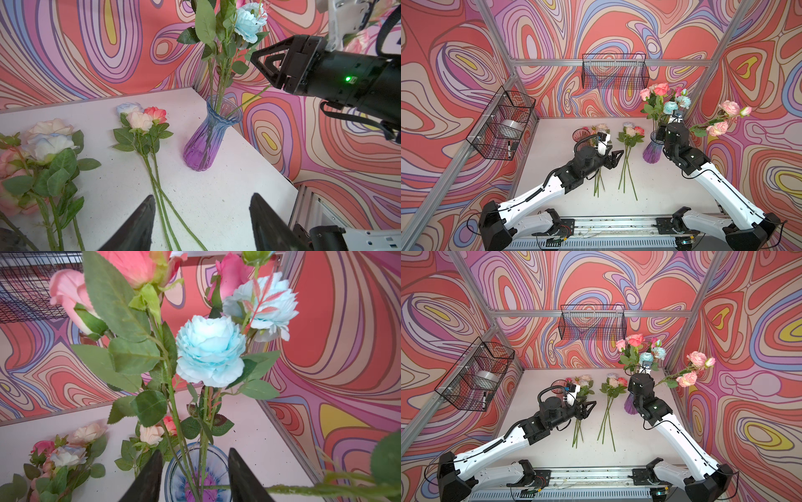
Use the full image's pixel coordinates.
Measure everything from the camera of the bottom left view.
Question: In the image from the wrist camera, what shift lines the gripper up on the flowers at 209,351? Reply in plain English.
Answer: Jog 16 millimetres right and 51 millimetres up.

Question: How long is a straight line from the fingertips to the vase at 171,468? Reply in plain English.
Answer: About 141 millimetres.

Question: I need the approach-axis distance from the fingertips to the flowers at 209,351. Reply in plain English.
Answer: About 56 millimetres along the axis.

